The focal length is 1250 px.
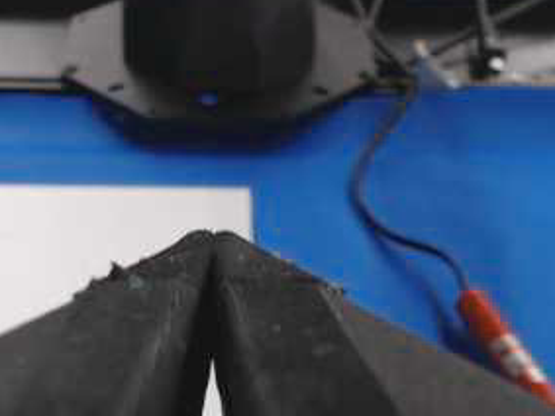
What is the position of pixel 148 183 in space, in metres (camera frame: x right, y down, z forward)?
(-0.067, -0.013, 0.641)

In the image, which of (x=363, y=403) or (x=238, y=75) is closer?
(x=363, y=403)

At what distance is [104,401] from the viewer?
83mm

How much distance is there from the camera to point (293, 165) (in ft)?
2.173

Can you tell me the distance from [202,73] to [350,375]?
0.589 metres

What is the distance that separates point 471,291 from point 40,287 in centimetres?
19.1

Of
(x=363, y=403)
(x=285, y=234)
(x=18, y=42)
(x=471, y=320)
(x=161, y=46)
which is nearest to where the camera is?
(x=363, y=403)

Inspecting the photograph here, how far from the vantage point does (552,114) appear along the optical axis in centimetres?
72.3

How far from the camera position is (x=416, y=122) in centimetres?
71.2

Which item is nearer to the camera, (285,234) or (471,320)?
(471,320)

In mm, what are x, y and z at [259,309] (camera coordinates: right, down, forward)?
(-2, 10, 119)

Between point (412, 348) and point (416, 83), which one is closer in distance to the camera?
point (412, 348)

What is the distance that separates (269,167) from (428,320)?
0.146 m

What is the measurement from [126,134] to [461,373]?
0.599m

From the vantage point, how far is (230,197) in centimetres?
63.2

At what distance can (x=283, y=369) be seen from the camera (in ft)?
0.320

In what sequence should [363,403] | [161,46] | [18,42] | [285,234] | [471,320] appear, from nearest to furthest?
[363,403]
[471,320]
[285,234]
[161,46]
[18,42]

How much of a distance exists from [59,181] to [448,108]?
9.13 inches

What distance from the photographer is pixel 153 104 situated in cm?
67.6

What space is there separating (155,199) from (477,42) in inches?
10.74

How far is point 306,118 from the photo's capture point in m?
0.688

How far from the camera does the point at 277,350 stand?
103 millimetres

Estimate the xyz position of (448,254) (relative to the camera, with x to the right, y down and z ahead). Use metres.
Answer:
(0.081, 0.022, 0.601)
